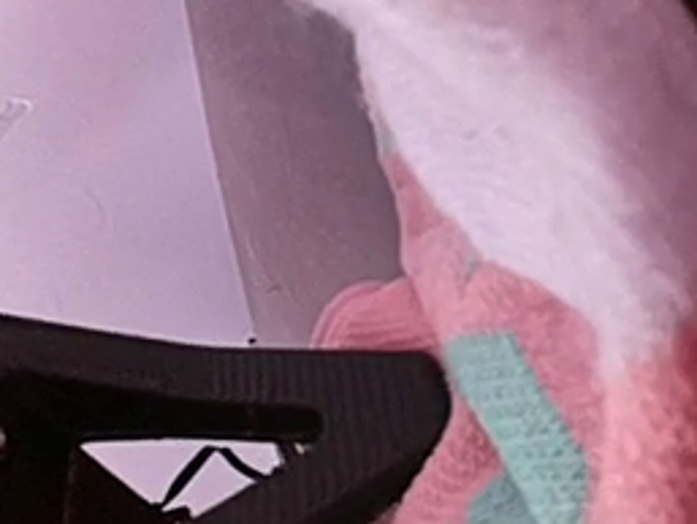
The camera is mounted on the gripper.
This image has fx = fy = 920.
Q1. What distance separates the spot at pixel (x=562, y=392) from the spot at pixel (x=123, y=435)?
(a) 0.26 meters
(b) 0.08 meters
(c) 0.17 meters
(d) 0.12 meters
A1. b

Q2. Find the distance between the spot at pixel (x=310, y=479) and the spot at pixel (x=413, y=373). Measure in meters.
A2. 0.02 meters

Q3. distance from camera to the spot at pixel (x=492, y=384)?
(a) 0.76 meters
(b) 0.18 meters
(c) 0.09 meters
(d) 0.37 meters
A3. c

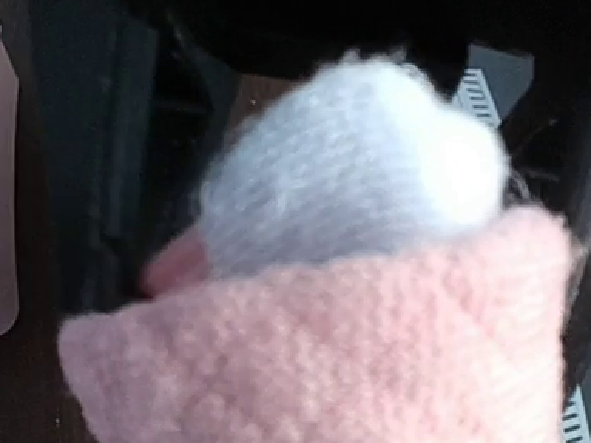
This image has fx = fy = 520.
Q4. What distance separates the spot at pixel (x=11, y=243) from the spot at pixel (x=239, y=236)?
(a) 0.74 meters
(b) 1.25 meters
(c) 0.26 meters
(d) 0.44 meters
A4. d

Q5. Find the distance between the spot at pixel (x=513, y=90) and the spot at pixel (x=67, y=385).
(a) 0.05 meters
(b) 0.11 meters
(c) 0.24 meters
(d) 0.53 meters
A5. d

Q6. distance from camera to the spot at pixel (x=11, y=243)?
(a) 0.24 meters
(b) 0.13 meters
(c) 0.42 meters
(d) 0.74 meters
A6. c

